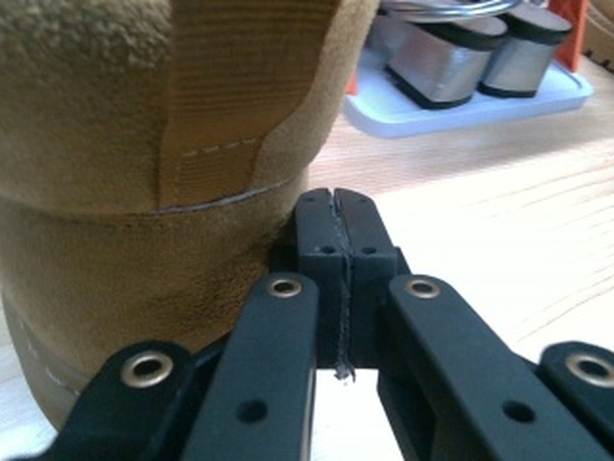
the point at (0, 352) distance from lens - 14.1 cm
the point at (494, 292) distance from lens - 20.9 cm
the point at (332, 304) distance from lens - 8.5 cm
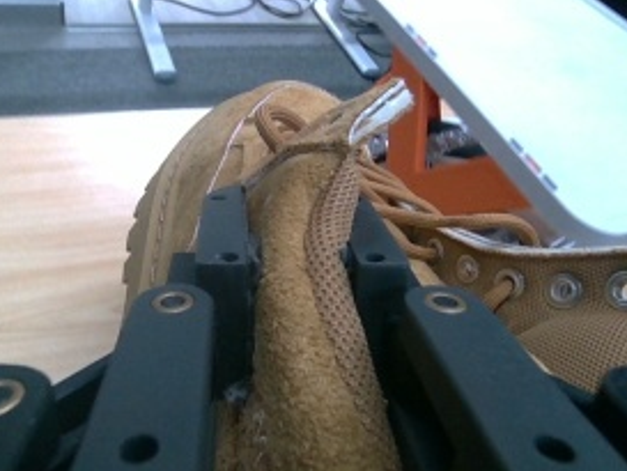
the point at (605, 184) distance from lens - 27.7 cm
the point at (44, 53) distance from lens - 137.0 cm
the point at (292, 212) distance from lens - 9.6 cm
